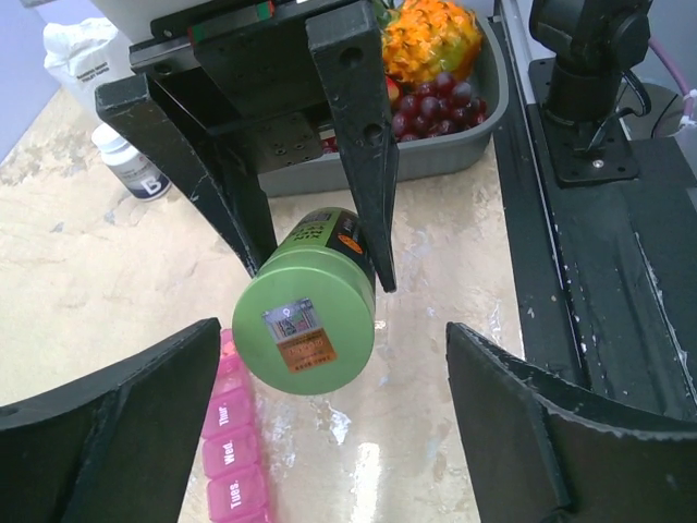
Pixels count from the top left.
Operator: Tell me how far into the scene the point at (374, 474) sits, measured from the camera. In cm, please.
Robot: 29.7
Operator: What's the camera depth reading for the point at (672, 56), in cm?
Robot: 46.3
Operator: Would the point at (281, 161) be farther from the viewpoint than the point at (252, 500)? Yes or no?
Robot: No.
